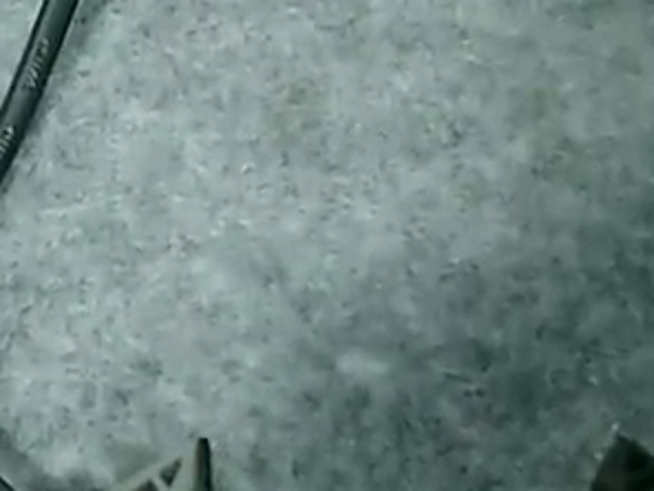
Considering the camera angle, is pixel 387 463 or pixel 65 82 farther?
pixel 65 82

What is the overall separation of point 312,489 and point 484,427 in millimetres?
28

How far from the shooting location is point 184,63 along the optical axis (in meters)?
0.172

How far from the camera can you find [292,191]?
16.4 cm

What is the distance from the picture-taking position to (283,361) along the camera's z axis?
0.519ft

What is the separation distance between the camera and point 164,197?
167 mm

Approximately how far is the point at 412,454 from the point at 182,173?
0.197 feet

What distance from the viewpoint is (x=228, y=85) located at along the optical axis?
0.169 m

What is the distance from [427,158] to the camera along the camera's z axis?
161 mm

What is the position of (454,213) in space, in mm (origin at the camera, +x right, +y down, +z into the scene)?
(20, -5, 159)

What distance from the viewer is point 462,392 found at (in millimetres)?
153

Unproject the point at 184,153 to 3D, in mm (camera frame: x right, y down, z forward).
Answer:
(-24, -15, 168)

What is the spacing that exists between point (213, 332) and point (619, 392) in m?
0.064

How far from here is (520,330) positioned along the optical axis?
0.503ft

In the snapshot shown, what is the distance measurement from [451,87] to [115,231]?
0.198ft
